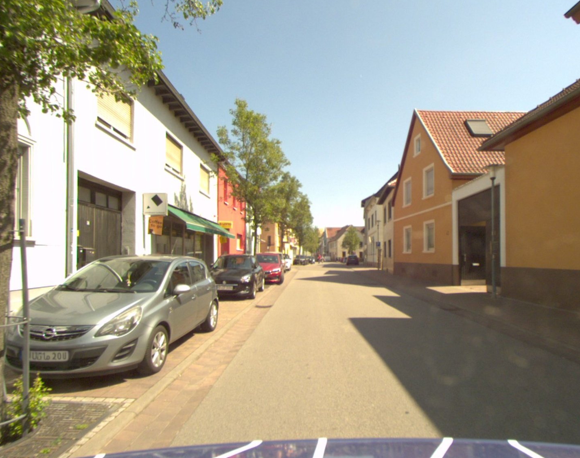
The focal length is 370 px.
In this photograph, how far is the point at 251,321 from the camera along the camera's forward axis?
9.28 metres

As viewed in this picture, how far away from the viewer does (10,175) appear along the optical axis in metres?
7.26

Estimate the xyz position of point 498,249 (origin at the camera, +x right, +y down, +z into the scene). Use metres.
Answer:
(7.67, 0.74, 12.87)

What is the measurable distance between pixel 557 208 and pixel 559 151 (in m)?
1.52

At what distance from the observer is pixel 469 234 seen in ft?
54.7

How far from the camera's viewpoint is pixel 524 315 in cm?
893

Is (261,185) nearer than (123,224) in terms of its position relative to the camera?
No

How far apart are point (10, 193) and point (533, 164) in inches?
507

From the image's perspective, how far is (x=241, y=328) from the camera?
27.4 feet

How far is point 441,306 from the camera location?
37.0 feet

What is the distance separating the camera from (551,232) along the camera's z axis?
9791 millimetres

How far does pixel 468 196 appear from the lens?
50.6 ft

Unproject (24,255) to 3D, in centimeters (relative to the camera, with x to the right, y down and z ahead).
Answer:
(-475, 51, 716)

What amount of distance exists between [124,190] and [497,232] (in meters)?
12.5

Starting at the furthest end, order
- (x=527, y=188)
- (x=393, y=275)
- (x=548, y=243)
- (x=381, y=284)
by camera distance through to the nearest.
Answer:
(x=393, y=275)
(x=381, y=284)
(x=527, y=188)
(x=548, y=243)

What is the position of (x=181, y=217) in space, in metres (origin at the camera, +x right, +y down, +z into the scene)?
(-3.95, -0.40, 14.27)

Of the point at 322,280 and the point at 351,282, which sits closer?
the point at 351,282

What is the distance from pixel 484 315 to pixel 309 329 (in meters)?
4.73

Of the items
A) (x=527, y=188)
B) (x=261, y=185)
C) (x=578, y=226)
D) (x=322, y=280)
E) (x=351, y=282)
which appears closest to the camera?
(x=578, y=226)

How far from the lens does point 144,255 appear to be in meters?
12.2

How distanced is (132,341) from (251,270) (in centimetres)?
869

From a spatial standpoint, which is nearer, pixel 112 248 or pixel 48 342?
pixel 48 342

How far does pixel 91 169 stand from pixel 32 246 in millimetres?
2799
